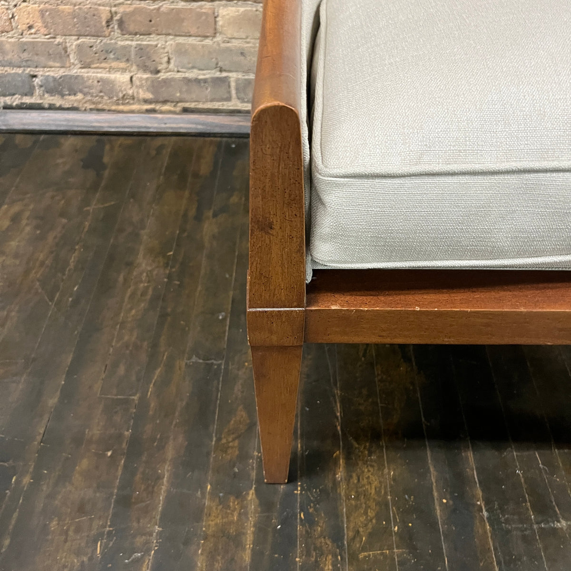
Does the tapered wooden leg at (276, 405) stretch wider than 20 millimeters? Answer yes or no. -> yes
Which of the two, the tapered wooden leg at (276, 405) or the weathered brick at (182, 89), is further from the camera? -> the weathered brick
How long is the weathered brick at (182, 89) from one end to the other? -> 18.8 centimeters
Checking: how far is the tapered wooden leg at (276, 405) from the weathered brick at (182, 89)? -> 81.8 centimeters
